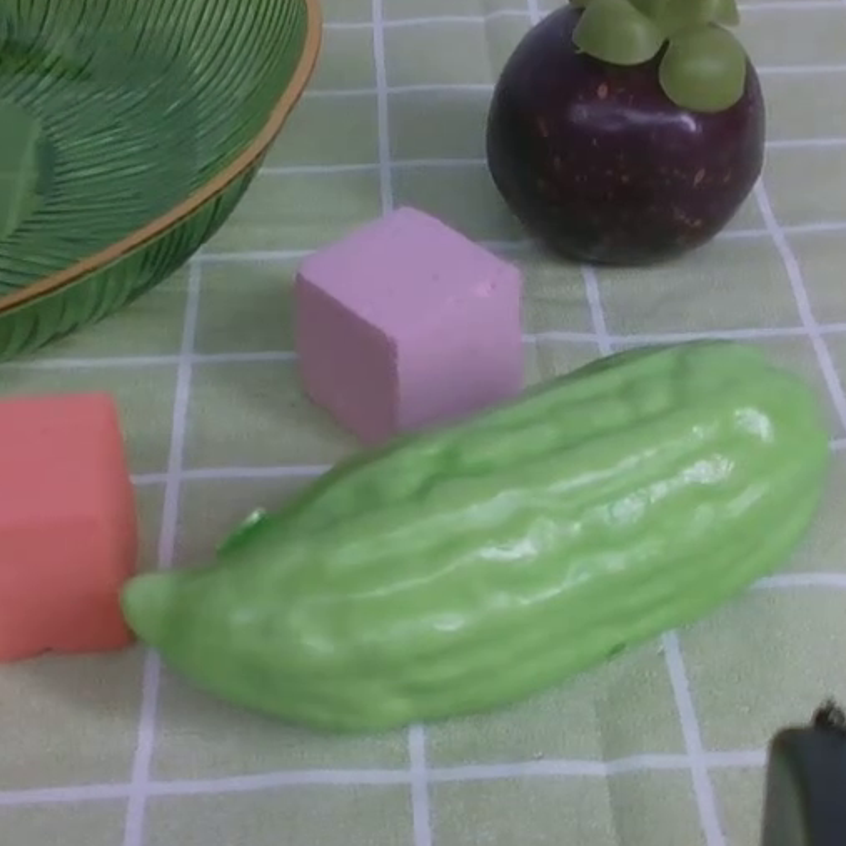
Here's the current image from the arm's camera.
<question>What would the gourd at 528,538 measure tip to tip?
a. 12.2 centimeters
b. 6.2 centimeters</question>
<answer>a.</answer>
<question>Planning a pinch grasp on the gourd at 528,538: how wide is it?
a. 4.9 centimeters
b. 6.9 centimeters</question>
<answer>a.</answer>
